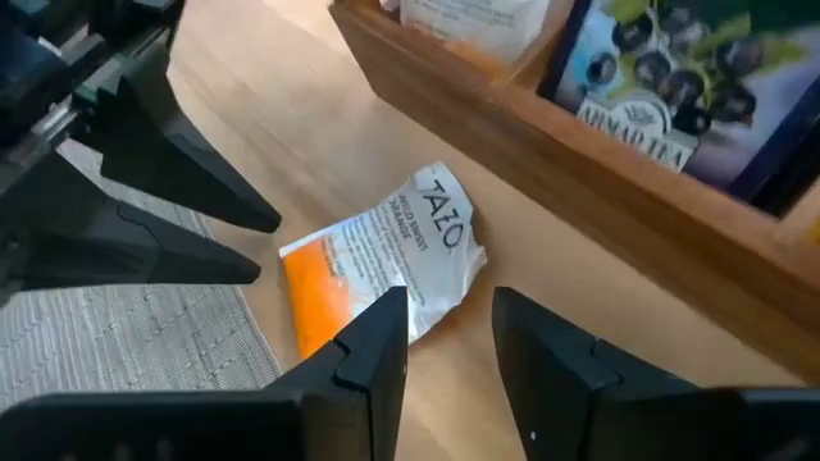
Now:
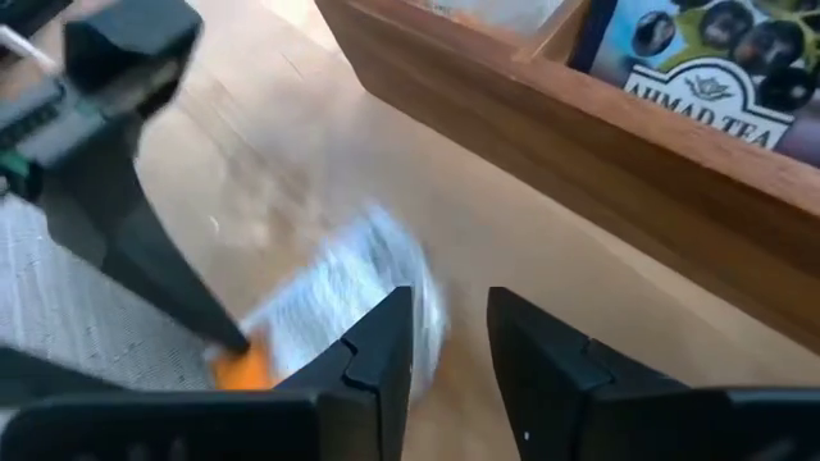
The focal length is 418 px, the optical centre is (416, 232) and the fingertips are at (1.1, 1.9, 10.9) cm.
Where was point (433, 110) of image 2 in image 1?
[430, 116]
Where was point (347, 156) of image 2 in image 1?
[362, 146]
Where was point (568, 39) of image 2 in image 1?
[538, 68]
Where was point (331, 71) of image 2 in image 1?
[344, 73]
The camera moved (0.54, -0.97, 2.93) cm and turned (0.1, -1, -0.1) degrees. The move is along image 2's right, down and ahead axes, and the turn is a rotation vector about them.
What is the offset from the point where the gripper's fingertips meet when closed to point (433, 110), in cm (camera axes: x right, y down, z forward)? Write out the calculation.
Same point in image 1: (430, 116)
Lens distortion: small, but the parallax is too slight for a reliable depth
Depth by eye ≈ 14.3 cm
Right of the camera = (x - centre x) · depth / focal length = (433 - 416) · 14.3 / 418 = 0.6 cm
Down from the camera = (y - centre y) · depth / focal length = (110 - 232) · 14.3 / 418 = -4.2 cm
From the fingertips = (right, down, depth) - fingertips = (0.6, -4.2, 14.3) - (1.1, 1.9, 10.9) = (-0.5, -6.1, 3.4) cm
Would closing now pinch that exact spot? no
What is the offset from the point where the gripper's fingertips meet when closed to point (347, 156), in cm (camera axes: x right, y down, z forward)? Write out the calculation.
Same point in image 1: (362, 146)
Lens distortion: small
Corrected for the turn = (362, 146) rotated by (-0.1, 1, 0.1) degrees = (370, 147)
Disparity in x = 370 - 347 = 23 px
Pixels from centre = 370 - 416 = -46 px
Depth = (focal length · move right - pixels from centre · move ahead) / disparity = (418 · 0.54 - (-46) · 2.93) / 23 = (225.72 - (-134.78)) / 23 = 360.5 / 23 = 15.7 cm
Right of the camera = (x - centre x) · depth / focal length = (347 - 416) · 15.7 / 418 = -2.6 cm
Down from the camera = (y - centre y) · depth / focal length = (156 - 232) · 15.7 / 418 = -2.9 cm
From the fingertips = (right, down, depth) - fingertips = (-2.6, -2.9, 15.7) - (1.1, 1.9, 10.9) = (-3.7, -4.8, 4.8) cm
Would closing now pinch that exact spot? no
